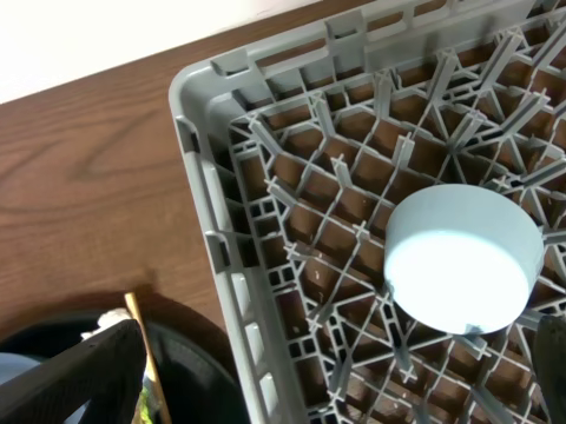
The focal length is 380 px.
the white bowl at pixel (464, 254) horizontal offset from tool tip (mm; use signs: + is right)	+80
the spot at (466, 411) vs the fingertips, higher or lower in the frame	lower
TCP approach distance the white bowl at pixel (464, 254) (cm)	14.2
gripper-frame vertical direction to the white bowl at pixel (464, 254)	down
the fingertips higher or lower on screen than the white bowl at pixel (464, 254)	lower
